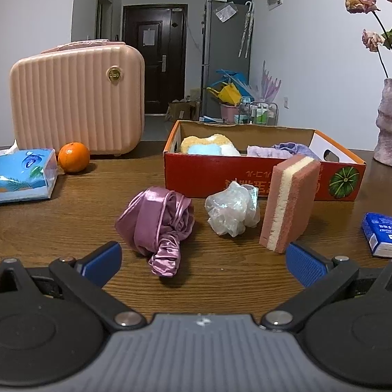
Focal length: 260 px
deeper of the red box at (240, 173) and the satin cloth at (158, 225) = the red box
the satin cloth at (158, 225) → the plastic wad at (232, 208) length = 3.4 inches
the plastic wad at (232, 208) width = 2.6 inches
